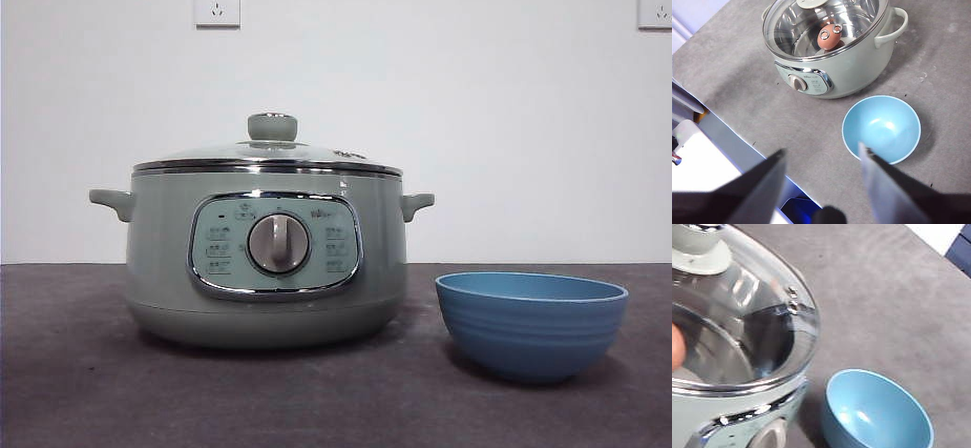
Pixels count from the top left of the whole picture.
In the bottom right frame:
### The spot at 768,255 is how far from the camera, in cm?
47.0 cm

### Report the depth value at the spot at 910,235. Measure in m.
1.097 m

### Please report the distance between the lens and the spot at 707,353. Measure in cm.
46.7 cm

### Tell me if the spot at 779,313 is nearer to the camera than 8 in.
no

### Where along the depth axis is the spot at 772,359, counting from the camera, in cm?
42.0 cm

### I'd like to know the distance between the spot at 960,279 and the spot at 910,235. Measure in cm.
15.2 cm

